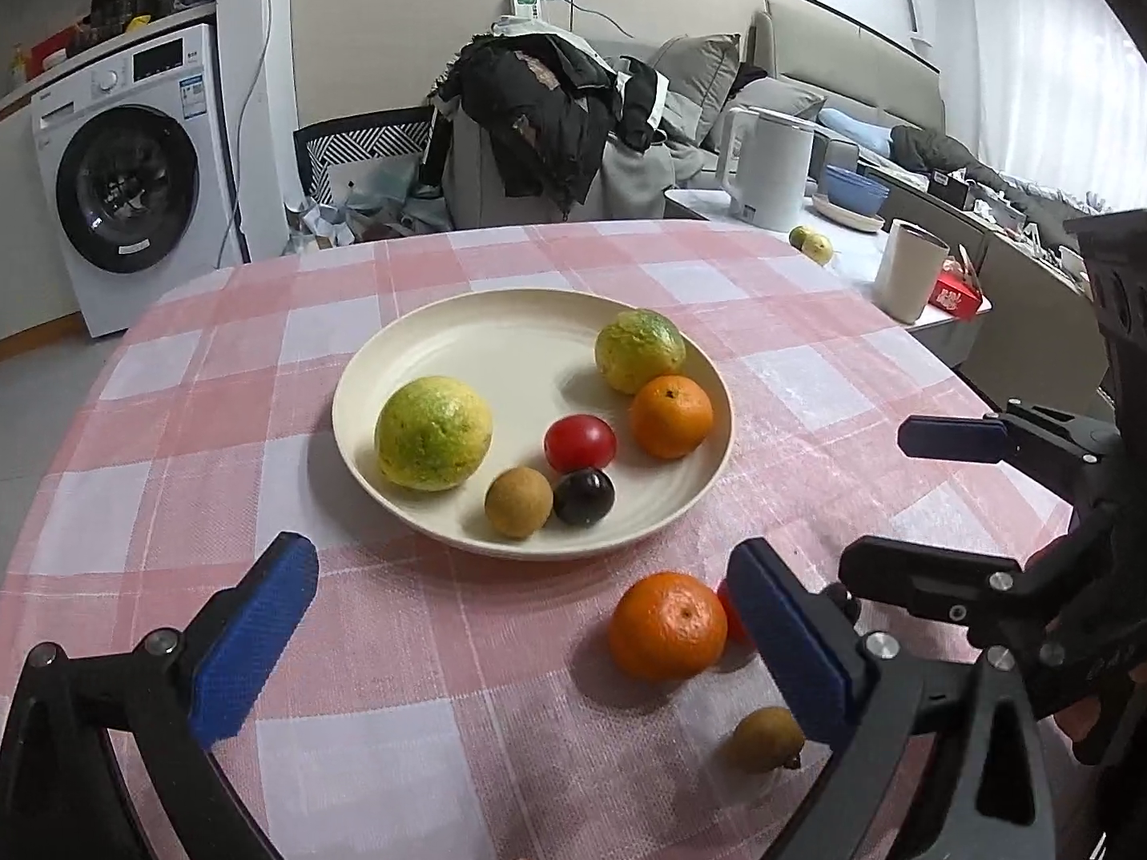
**Scanning the photo bottom row first and moving up, which gets encountered later, the small yellow-brown fruit at (519, 498) or the white kettle?**
The white kettle.

**Which side, left or right, should the arm veer to avoid clipping the washing machine at (132, 154)?**
Right.

**Suppose a bug flipped the camera feed horizontally. Would the white kettle then show up to the right or left of the red tomato at (581, 440)?**
Left.

**Suppose the lens is sharp at the distance of the cup. Is the white kettle blurry from being in front of the focus or behind the focus?**
Behind the focus.

**If the arm carries something sideways from the red tomato at (581, 440) to the white kettle, which direction does it move across the picture, left or right?**
Right.

**Compared with the left side of the image, does the right side show less or more of the cup?**
More.

